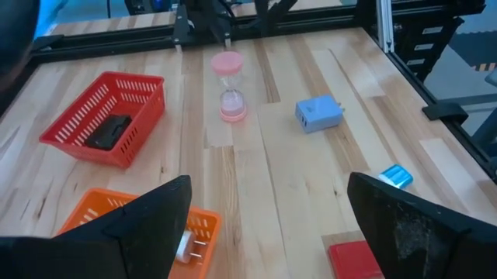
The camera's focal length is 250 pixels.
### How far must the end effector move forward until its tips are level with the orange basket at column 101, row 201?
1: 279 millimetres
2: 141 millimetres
2

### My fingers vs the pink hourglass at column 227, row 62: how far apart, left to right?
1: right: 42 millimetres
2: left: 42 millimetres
2

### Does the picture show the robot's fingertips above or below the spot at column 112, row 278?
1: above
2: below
1

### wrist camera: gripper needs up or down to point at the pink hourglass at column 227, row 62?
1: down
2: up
2

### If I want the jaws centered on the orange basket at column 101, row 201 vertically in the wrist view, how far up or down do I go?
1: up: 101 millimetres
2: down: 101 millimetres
2

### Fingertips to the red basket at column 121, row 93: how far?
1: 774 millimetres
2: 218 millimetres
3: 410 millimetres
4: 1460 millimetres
3

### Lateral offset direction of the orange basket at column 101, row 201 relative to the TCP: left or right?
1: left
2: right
1

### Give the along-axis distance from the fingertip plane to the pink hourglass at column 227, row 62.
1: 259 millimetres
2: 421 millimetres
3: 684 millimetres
1

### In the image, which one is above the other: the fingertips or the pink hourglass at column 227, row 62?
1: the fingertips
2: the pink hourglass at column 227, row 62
2

